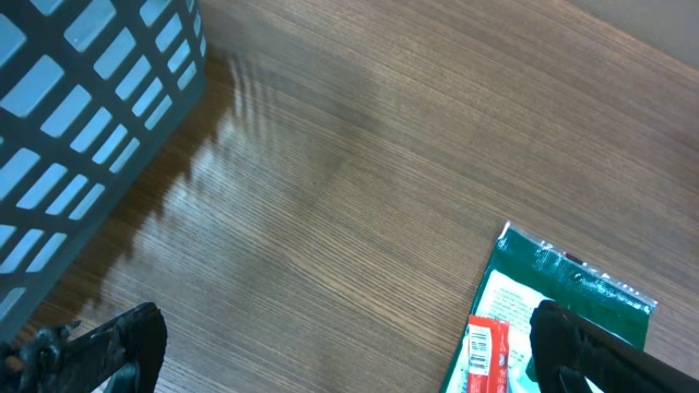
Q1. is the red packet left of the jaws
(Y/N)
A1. N

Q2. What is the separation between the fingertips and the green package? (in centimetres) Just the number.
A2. 25.3

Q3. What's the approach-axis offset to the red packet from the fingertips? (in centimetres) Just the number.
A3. 12.3

